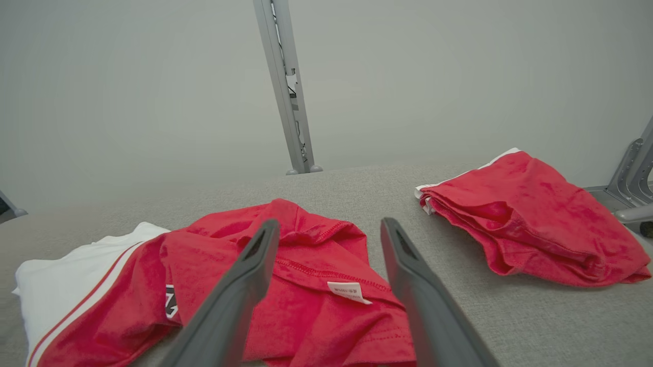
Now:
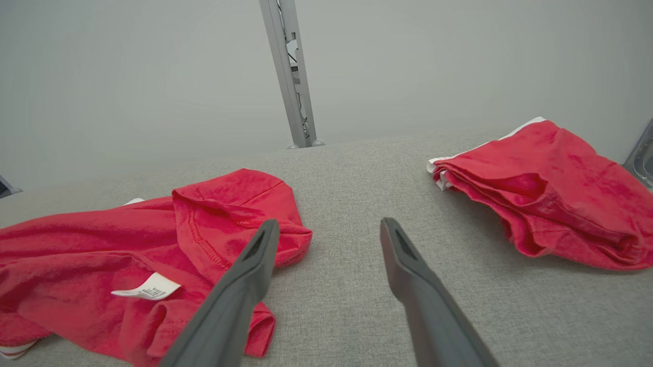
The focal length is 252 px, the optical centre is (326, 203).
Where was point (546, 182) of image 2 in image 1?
[511, 209]
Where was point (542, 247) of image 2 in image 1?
[511, 267]
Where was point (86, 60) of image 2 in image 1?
[98, 90]
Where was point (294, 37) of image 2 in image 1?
[293, 72]
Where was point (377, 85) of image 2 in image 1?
[370, 114]
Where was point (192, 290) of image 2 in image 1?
hidden
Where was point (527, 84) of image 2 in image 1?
[510, 112]
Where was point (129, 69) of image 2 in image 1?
[138, 98]
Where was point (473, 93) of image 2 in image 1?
[460, 120]
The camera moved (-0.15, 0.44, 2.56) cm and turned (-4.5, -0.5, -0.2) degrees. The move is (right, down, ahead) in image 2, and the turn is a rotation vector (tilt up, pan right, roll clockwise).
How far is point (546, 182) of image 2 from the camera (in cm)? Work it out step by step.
Same point in image 1: (511, 209)
Lens distortion: small
With the camera's turn undone = (511, 209) rotated by (4.5, 0.5, 0.2) degrees = (515, 190)
Disparity in x = 515 - 546 = -31 px
Pixels from centre = 515 - 326 = 189 px
Depth = (focal length × move right - pixels from centre × move ahead) / disparity = (252 × (-0.15) - 189 × 2.56) / (-31) = (-37.8 - 483.84) / (-31) = -521.64 / (-31) = 16.8 cm
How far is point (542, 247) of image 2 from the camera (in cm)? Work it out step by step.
Same point in image 1: (511, 267)
Lens distortion: small
With the camera's turn undone = (511, 267) rotated by (4.5, 0.5, 0.2) degrees = (511, 247)
Disparity in x = 511 - 542 = -31 px
Pixels from centre = 511 - 326 = 185 px
Depth = (focal length × move right - pixels from centre × move ahead) / disparity = (252 × (-0.15) - 185 × 2.56) / (-31) = (-37.8 - 473.6) / (-31) = -511.4 / (-31) = 16.5 cm
